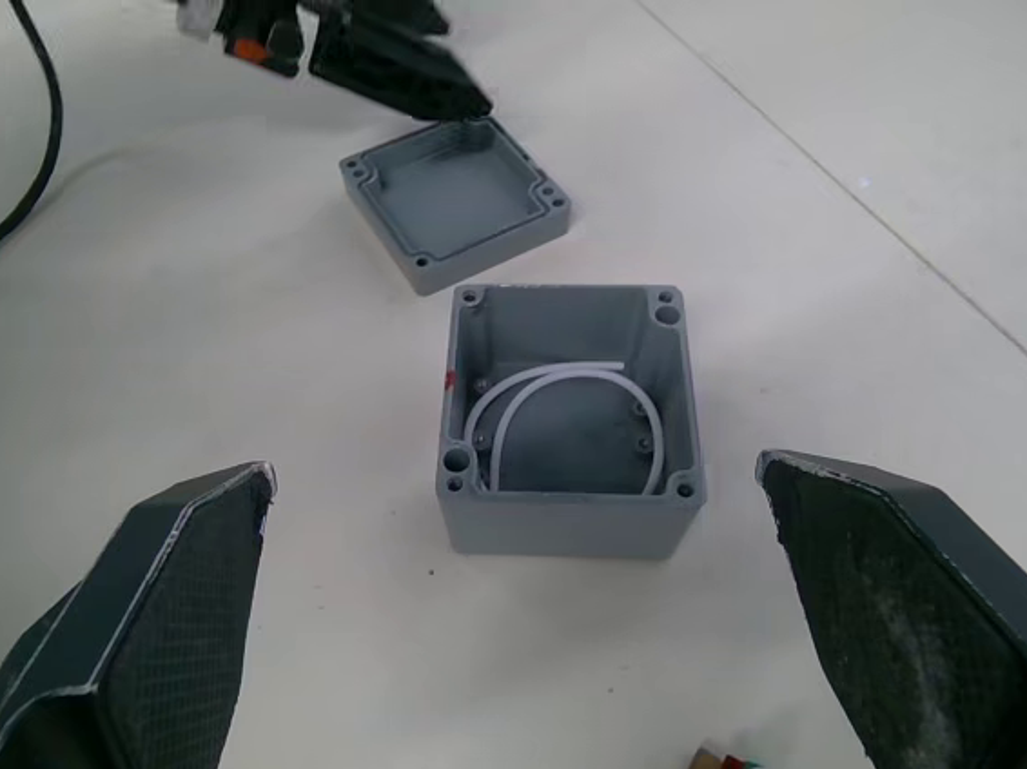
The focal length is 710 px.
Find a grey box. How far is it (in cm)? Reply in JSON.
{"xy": [456, 200], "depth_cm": 29.6}
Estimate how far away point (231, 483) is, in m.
0.088
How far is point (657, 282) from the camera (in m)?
0.266
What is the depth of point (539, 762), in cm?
18.8
